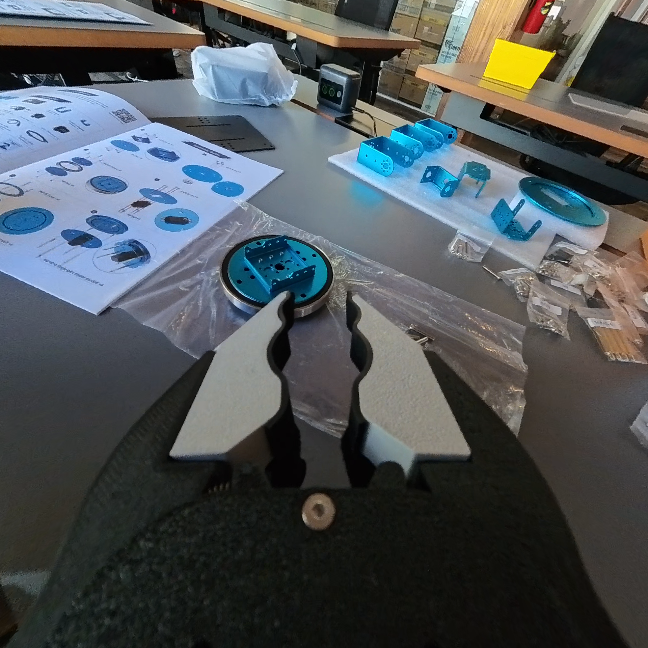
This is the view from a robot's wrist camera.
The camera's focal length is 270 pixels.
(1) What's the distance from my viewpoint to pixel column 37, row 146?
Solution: About 29.9 cm.
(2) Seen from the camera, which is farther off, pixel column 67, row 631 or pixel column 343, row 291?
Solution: Pixel column 343, row 291.
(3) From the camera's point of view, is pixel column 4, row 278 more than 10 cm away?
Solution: Yep.
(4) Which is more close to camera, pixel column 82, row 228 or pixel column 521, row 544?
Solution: Pixel column 521, row 544.
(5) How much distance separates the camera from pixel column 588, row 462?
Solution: About 17.9 cm.
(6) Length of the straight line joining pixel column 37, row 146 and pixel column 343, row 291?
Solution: About 37.6 cm.
